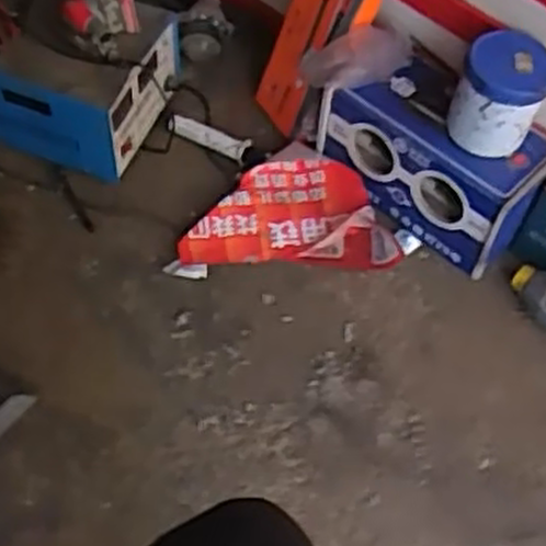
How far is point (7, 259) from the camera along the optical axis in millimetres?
1187

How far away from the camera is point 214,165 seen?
141.3cm

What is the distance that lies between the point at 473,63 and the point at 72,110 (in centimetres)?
57.3

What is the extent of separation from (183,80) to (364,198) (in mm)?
411

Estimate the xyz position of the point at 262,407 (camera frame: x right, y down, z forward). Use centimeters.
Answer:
(-1.5, 18.4, 119.5)

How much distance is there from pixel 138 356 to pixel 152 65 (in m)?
0.462

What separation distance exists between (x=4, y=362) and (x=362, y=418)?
1.649ft

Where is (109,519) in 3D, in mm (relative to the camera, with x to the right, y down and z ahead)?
(-207, 309, 1089)

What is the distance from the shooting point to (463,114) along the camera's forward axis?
3.946 feet

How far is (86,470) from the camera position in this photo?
1.130 meters

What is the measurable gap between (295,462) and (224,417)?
0.113 metres

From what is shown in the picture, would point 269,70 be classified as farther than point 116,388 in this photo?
Yes

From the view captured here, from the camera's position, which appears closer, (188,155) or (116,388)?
(116,388)

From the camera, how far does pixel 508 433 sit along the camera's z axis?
47.04 inches

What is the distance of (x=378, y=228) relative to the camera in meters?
1.343

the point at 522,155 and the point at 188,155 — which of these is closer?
the point at 522,155

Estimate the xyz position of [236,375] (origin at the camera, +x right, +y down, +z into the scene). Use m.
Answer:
(-0.053, 0.143, 1.220)

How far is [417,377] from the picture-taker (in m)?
1.241

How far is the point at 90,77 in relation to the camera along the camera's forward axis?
1.274 meters

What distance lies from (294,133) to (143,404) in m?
0.514

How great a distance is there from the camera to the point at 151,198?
1.373 meters
